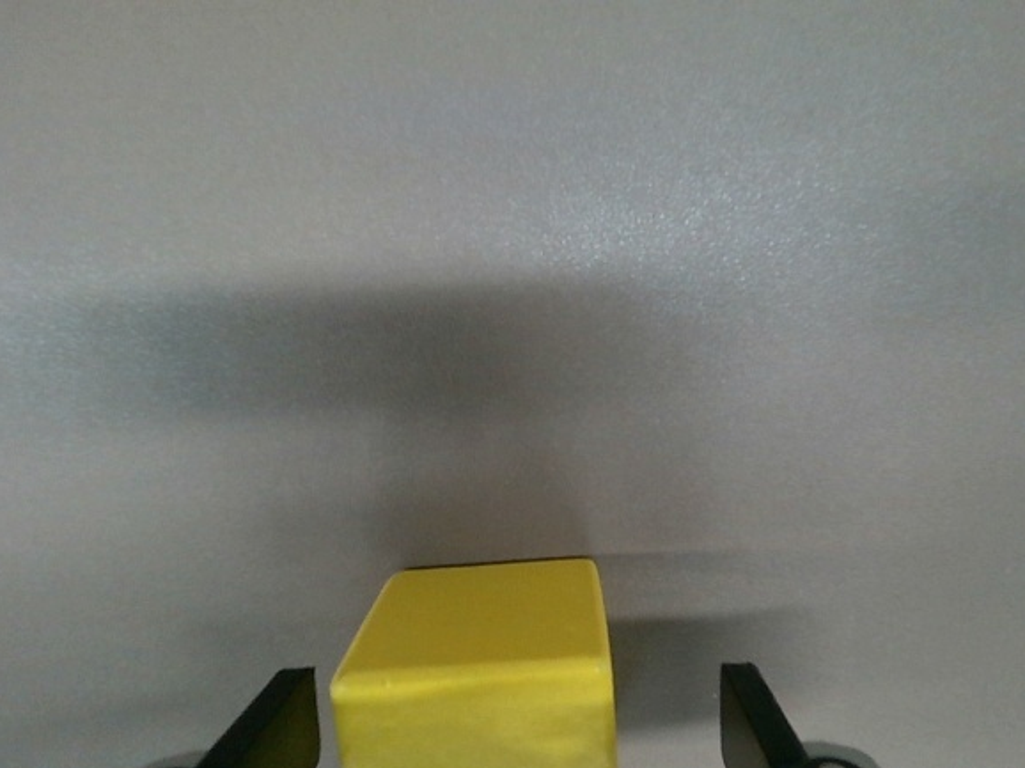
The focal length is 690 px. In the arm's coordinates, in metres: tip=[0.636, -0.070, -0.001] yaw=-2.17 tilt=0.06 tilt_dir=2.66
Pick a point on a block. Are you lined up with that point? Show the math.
Block: at (474, 712)
Spot straight below the gripper: (519, 678)
Error right in the picture ≈ -0.005 m
Error up in the picture ≈ 0.018 m (measured parallel to the ground, though from here the point appears below the landing spot)
Picture right, in the arm's axes = (cos(yaw), sin(yaw)) = (cos(-2.17), sin(-2.17)) = (-0.564, -0.826)
Picture up, in the arm's axes = (-sin(yaw), cos(yaw)) = (0.826, -0.564)
Move = error right × picture right + error up × picture up = -0.005 × (-0.564, -0.826) + 0.018 × (0.826, -0.564) = (0.018, -0.006) m
Target = tip + move = (0.636, -0.070) + (0.018, -0.006) = (0.654, -0.076) m
Distance to move = √(0.018² + (-0.006)²) = 0.019 m
Lined up (within 0.02 m)? 0.019 < 0.02, so yes
